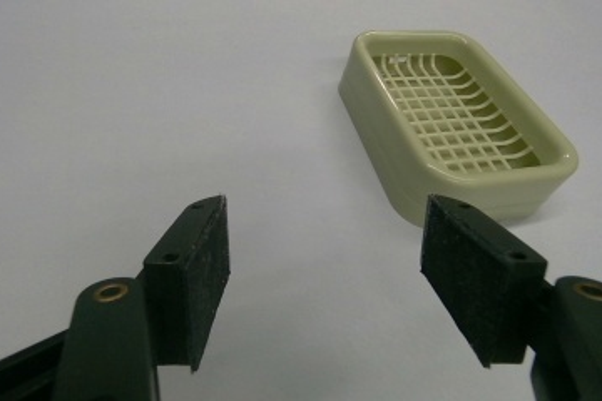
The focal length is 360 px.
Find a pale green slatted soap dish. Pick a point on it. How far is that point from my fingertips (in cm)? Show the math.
Where the fingertips would meet: pixel (322, 221), depth: about 11.2 cm
Pale green slatted soap dish: pixel (462, 141), depth: about 19.6 cm
Ahead = object depth - fingertip depth = 19.6 - 11.2 = 8.4 cm
Right of the fingertips: about 8.4 cm
Down from the fingertips: about -3.9 cm
Total distance = sqrt(ahead^2 + right^2 + down^2) = sqrt(8.4^2 + 8.4^2 + (-3.9)^2) = 12.5 cm
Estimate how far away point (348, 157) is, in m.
0.193
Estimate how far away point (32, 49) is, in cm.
21.6
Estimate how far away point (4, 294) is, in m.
0.131
